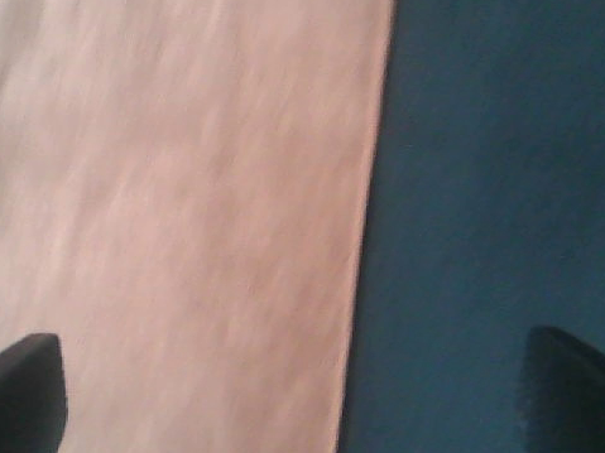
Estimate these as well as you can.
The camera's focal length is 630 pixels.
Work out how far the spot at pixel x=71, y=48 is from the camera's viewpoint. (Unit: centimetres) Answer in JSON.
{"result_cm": 32.4}
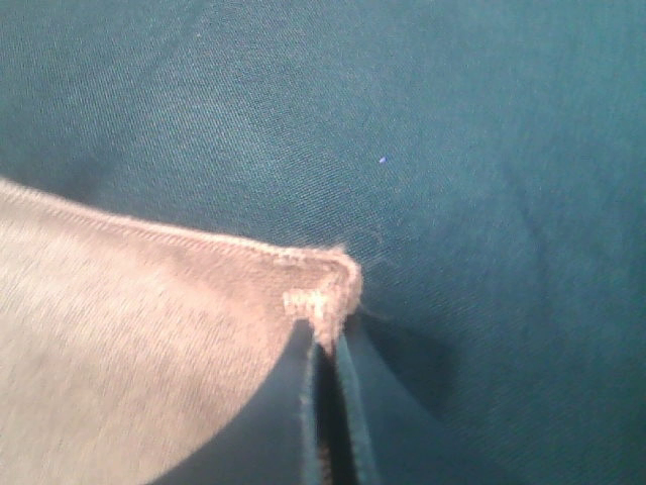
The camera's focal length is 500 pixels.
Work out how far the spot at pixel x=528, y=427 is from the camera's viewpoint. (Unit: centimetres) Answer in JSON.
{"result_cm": 20.7}
